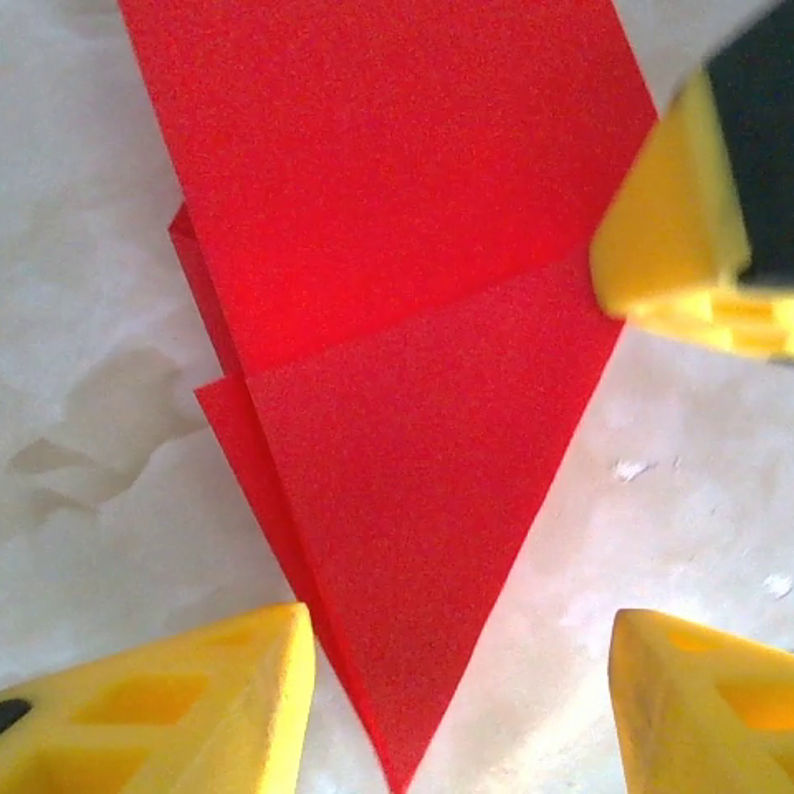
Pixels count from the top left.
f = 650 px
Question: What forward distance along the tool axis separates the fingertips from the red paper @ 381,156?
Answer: 0.079 m.

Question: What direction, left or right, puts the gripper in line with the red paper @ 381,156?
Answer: Left.

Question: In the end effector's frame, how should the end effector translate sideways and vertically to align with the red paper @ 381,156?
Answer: Left: 0.018 m / up: 0.058 m.

